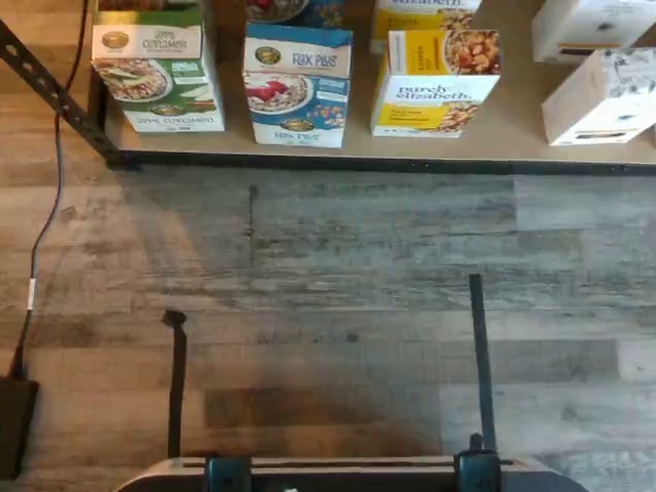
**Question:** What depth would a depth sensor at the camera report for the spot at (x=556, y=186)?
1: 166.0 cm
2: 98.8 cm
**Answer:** 2

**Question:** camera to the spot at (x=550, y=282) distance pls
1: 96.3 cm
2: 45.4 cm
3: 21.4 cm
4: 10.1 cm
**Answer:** 1

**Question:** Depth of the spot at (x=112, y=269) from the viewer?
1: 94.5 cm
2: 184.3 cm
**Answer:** 1

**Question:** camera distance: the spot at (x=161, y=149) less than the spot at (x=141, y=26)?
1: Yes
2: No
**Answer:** 2

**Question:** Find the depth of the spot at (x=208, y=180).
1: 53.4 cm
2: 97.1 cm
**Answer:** 2

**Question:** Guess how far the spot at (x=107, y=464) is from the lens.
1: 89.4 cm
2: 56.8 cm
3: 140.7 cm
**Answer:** 1

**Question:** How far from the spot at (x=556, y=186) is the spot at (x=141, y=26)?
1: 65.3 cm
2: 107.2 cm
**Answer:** 1

